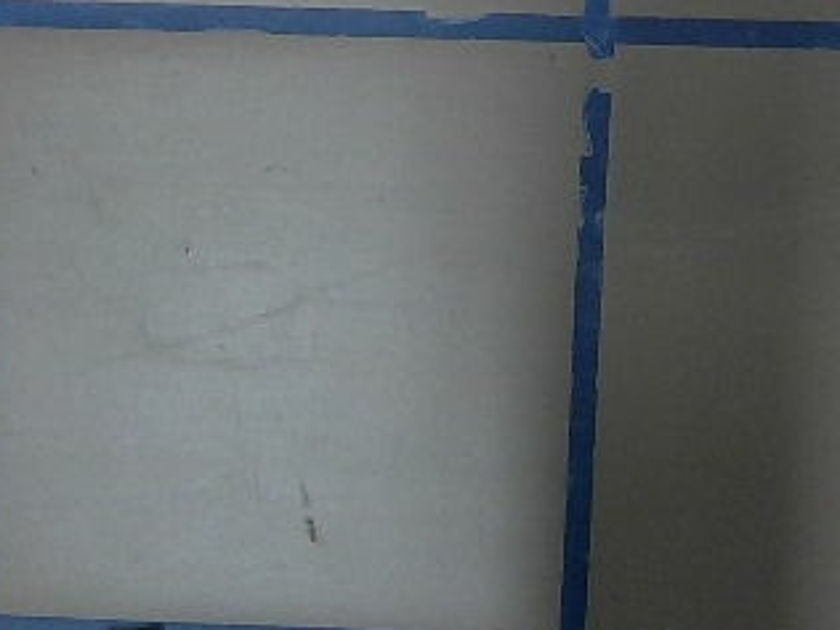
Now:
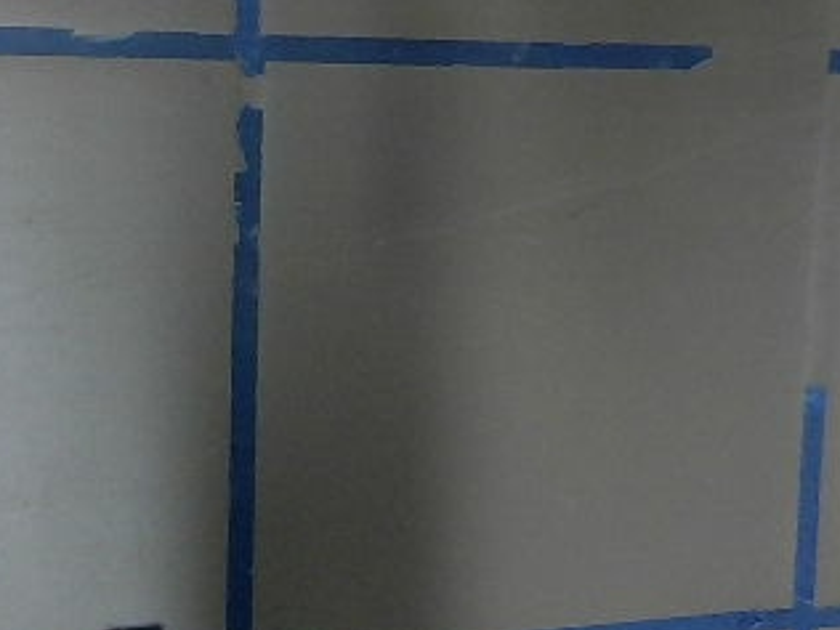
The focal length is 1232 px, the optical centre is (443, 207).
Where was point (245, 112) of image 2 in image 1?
[593, 96]
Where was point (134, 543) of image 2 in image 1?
[472, 519]
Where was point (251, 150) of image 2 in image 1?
[598, 134]
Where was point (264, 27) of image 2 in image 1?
[614, 9]
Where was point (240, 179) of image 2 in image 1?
[586, 163]
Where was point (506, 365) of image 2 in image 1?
out of view
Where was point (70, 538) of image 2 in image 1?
[412, 509]
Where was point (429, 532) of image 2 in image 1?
[770, 536]
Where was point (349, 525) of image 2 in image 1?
[687, 520]
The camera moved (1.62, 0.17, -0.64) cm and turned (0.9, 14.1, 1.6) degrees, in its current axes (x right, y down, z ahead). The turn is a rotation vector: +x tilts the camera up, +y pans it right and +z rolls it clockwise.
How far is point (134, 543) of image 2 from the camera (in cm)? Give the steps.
Match in image 1: (472, 519)
Lens distortion: small
With the camera's turn undone = (472, 519) rotated by (-0.9, -14.1, -1.6) degrees = (173, 551)
Parallax in x = 173 − 134 = 39 px
Pixels from centre = 173 − 443 = -270 px
Depth = (focal length × move right − pixels from centre × move ahead) ÷ parallax = (1232 × 1.62 − (-270) × (-0.64)) ÷ 39 = (1995.84 − 172.8) ÷ 39 = 1823.04 ÷ 39 = 46.7 cm
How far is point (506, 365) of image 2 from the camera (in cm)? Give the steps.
Match in image 1: out of view, so can't triangulate
Depth by eye ≈ 49.4 cm
